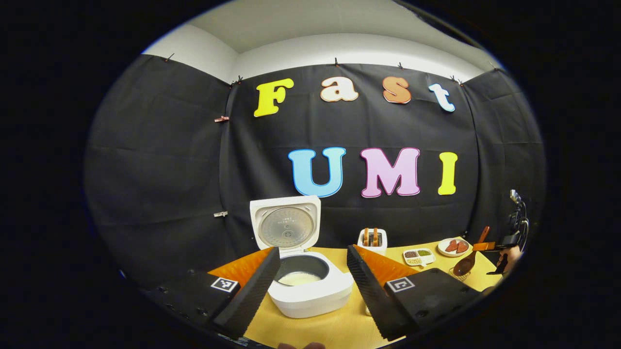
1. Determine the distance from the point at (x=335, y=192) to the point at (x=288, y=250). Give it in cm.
around 45.4 centimeters
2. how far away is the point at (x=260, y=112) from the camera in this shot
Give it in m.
around 0.935 meters
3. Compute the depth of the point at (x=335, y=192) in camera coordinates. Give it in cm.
around 85.4 centimeters
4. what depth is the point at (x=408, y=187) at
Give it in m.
around 0.759 meters
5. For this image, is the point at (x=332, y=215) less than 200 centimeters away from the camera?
yes
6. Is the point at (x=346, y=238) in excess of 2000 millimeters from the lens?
no
